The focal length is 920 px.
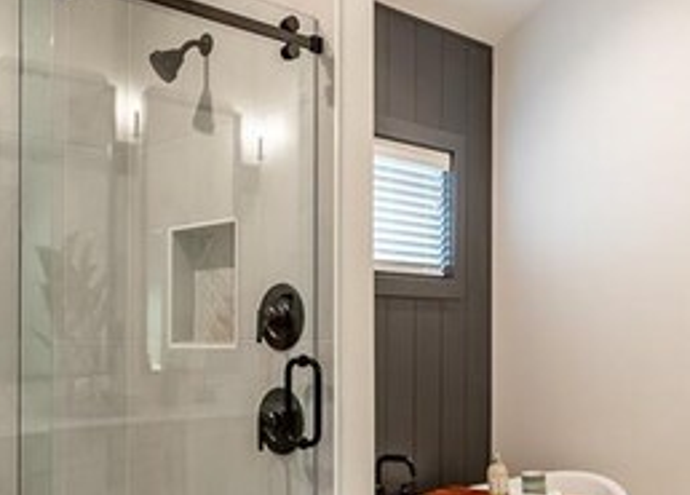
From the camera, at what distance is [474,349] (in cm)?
412

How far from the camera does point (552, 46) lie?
4116 mm

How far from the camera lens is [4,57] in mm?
2286

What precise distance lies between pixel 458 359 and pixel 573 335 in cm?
52

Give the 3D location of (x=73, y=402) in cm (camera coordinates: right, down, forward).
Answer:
(-64, 38, 222)

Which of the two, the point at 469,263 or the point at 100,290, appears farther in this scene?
the point at 469,263

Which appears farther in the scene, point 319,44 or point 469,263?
point 469,263

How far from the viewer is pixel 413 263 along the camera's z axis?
12.8 ft

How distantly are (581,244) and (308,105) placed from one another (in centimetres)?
193

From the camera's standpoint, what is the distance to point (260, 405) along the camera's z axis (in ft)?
7.60

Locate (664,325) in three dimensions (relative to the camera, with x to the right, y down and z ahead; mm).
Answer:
(1275, 310, 3568)

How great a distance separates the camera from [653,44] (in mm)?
3737

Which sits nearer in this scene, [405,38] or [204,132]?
[204,132]

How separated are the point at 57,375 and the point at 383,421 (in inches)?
68.8

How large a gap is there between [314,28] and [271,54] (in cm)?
12

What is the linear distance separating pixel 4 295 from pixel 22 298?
0.79 feet

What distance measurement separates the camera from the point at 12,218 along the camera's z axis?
2.29 m

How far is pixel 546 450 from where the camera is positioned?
3.94m

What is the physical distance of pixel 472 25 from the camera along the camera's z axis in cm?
419

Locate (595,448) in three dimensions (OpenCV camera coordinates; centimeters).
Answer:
(106, 85, 376)

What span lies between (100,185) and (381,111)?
1.64 metres
